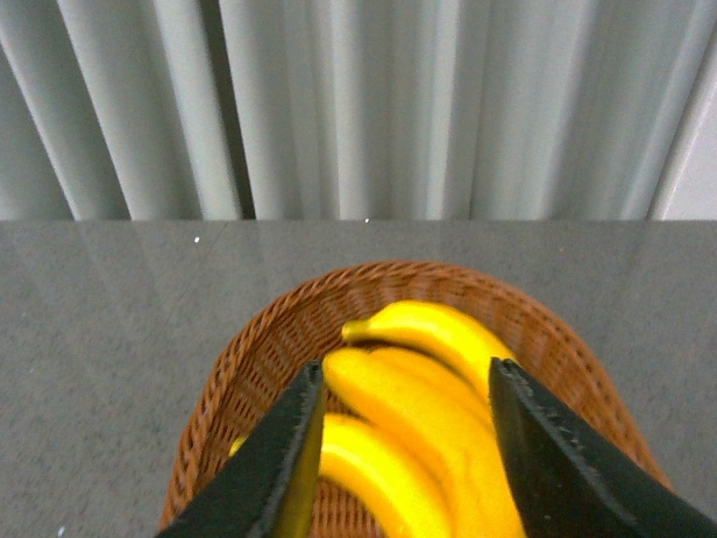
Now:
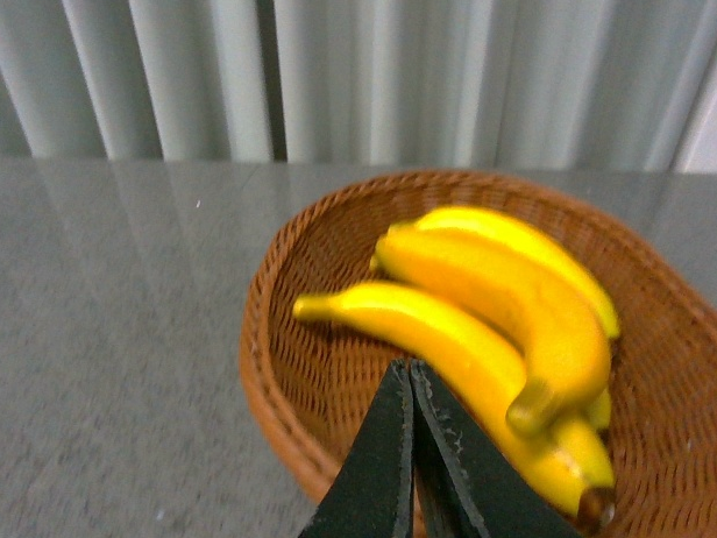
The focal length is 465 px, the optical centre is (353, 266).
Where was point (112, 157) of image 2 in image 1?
[78, 219]
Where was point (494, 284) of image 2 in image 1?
[429, 438]
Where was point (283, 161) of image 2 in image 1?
[251, 218]
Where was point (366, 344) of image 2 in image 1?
hidden
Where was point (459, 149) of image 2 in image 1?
[431, 202]
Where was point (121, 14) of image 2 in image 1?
[76, 79]
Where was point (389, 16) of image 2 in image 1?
[349, 77]
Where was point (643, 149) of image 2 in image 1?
[620, 196]
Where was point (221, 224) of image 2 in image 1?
[181, 307]
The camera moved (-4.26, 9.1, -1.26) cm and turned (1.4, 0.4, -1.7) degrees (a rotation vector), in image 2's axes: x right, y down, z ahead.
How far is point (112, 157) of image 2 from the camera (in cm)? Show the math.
Same point in image 1: (78, 219)
Lens distortion: small
Corrected for the turn = (78, 219) rotated by (-1.4, -0.4, 1.7) degrees = (76, 222)
Parallax in y = 222 - 157 = 65 px
Pixels from centre = 222 - 266 = -44 px
Depth = (focal length × move down - pixels from centre × move ahead) / parallax = (465 × 9.1 - (-44) × (-1.26)) / 65 = (4231.5 - 55.44) / 65 = 4176.06 / 65 = 64.2 cm
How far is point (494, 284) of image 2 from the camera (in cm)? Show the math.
Same point in image 1: (429, 438)
Lens distortion: small
Corrected for the turn = (429, 438) rotated by (-1.4, -0.4, 1.7) degrees = (421, 453)
Parallax in y = 453 - 284 = 169 px
Pixels from centre = 453 - 266 = 187 px
Depth = (focal length × move down - pixels from centre × move ahead) / parallax = (465 × 9.1 - 187 × (-1.26)) / 169 = (4231.5 - (-235.62)) / 169 = 4467.12 / 169 = 26.4 cm
